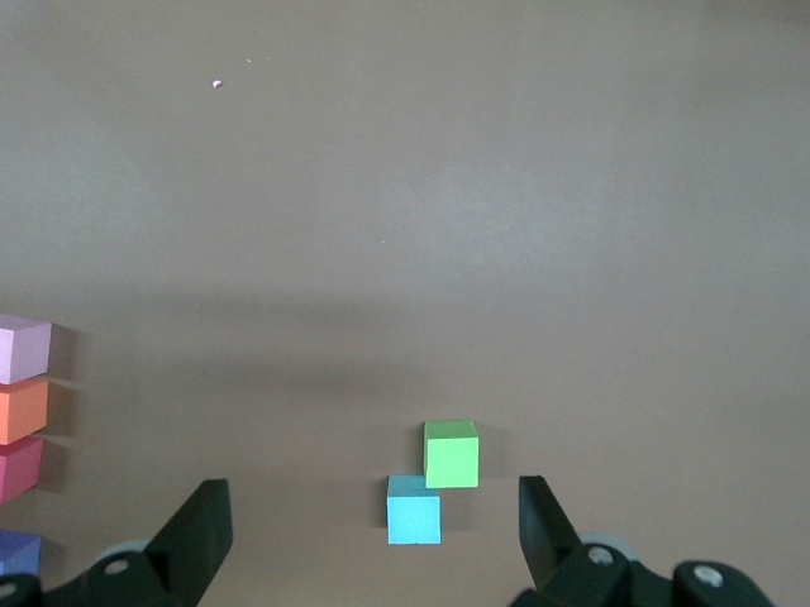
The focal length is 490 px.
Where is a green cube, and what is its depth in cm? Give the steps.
Location: (451, 441)
Opposite edges: (451, 421), (451, 487)
Apparent size = 487 - 421 = 66 px
Actual size ≈ 7.6 cm
Distance = focal length * actual size / apparent size = 490 * 7.6 / 66 = 56.4 cm
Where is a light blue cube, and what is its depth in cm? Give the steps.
Location: (414, 505)
Opposite edges: (413, 476), (413, 543)
Apparent size = 543 - 476 = 67 px
Actual size ≈ 7.6 cm
Distance = focal length * actual size / apparent size = 490 * 7.6 / 67 = 55.6 cm
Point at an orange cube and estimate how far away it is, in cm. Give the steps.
Location: (23, 398)
Opposite edges: (24, 381), (24, 436)
Apparent size = 436 - 381 = 55 px
Actual size ≈ 6.6 cm
Distance = focal length * actual size / apparent size = 490 * 6.6 / 55 = 58.8 cm
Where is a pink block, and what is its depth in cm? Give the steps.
Location: (20, 458)
Opposite edges: (21, 439), (21, 493)
Apparent size = 493 - 439 = 54 px
Actual size ≈ 6.6 cm
Distance = focal length * actual size / apparent size = 490 * 6.6 / 54 = 59.9 cm
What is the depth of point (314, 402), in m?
0.609
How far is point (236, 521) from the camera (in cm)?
62.4
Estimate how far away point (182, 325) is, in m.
0.599
